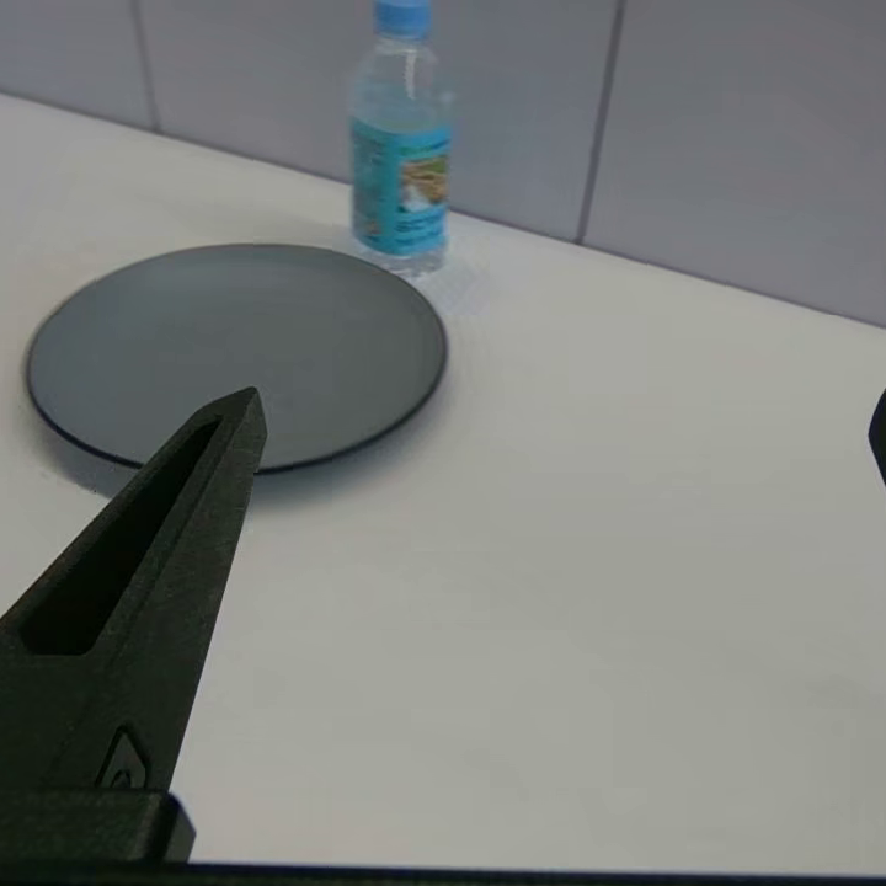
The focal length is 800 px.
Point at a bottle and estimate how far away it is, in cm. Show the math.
Position in the image: (399, 100)
Opposite edges: (351, 138), (450, 138)
Span in the image = 450 − 351 = 99 px
Real span ≈ 6.1 cm
Distance = focal length × real span / span in the image = 800 × 6.1 / 99 = 49.3 cm
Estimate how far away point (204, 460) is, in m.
0.106
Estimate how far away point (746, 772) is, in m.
0.286
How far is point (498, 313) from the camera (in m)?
0.529
